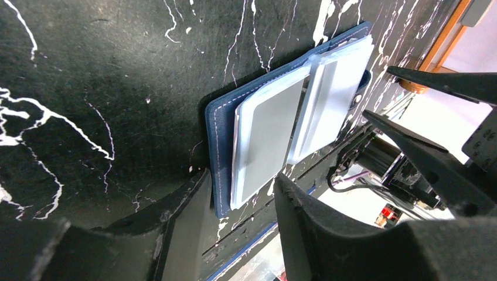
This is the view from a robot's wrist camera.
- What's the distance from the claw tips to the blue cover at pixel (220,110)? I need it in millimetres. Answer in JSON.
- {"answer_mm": 46}
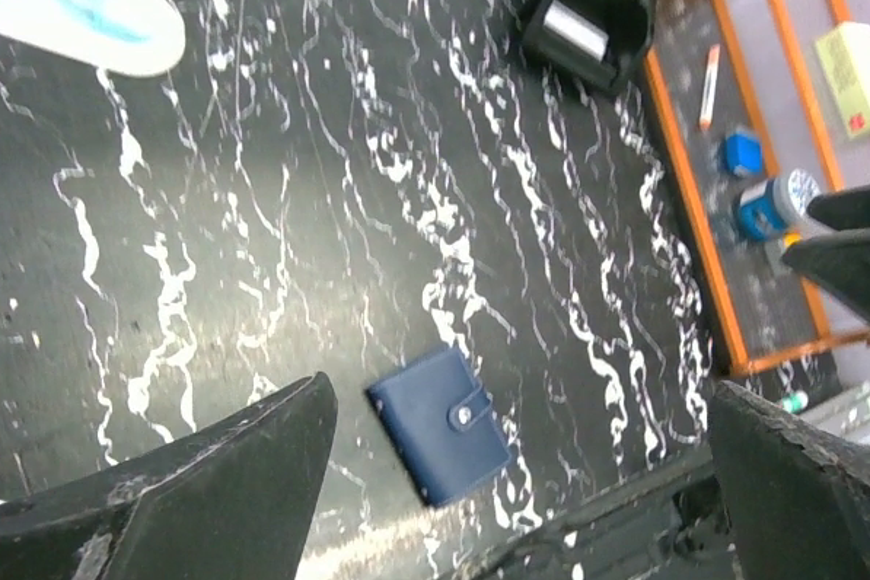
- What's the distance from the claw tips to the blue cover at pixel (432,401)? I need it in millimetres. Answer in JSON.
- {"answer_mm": 338}
